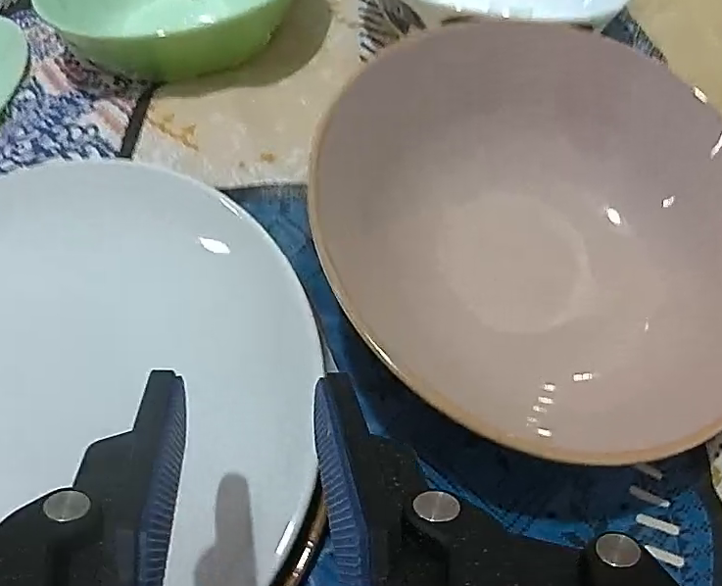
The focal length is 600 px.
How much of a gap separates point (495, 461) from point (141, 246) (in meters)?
0.131

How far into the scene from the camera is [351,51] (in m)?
0.276

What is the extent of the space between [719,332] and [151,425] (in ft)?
0.533

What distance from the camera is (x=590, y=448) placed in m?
0.130

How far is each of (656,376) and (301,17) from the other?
0.795 feet

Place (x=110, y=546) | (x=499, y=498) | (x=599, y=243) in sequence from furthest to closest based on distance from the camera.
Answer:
(x=599, y=243), (x=499, y=498), (x=110, y=546)

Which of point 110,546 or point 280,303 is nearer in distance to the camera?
point 110,546

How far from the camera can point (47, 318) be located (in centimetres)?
18.8

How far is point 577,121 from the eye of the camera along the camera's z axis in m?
0.212

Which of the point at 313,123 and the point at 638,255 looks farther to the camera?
the point at 313,123

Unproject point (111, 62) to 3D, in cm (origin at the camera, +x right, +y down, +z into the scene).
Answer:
(-11.1, -10.5, 24.3)

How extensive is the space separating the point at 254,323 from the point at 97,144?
123 mm

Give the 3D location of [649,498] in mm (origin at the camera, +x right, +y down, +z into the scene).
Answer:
(88, 61, 159)

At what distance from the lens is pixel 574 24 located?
0.221 meters

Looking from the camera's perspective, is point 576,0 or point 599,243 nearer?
point 599,243

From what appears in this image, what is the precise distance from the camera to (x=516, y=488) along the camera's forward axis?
6.37 inches

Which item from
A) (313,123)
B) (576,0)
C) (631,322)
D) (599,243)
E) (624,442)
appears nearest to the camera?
(624,442)

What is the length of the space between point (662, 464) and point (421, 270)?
0.102 m

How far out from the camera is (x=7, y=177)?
201mm

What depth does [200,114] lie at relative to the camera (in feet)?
0.783

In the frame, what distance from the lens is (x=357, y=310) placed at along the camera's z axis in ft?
0.470

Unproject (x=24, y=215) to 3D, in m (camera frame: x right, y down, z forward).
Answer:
(-0.124, -0.028, 0.199)

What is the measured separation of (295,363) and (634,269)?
0.124m
